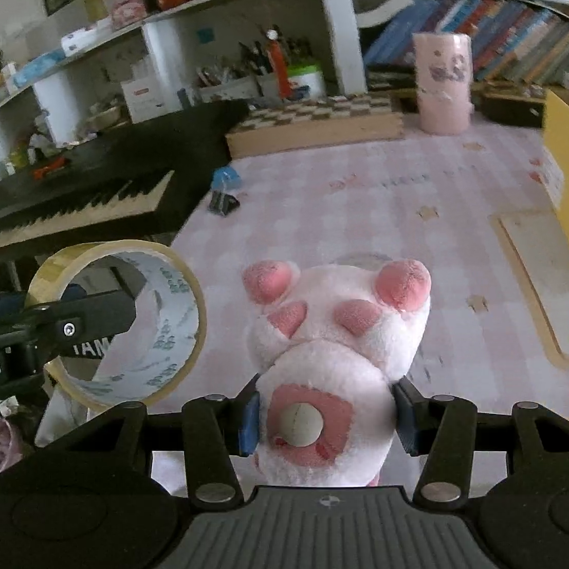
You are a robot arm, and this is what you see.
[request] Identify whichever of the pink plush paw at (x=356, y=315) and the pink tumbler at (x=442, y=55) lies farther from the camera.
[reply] pink tumbler
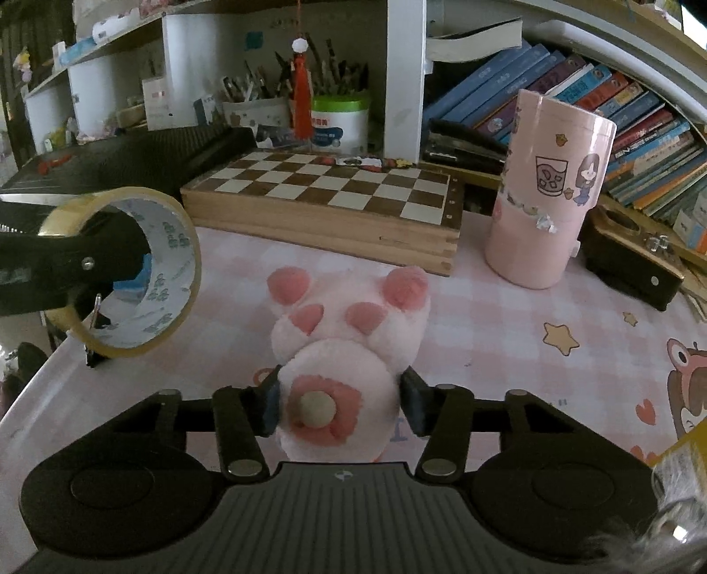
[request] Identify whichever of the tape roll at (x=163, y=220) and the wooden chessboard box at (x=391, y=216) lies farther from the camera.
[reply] wooden chessboard box
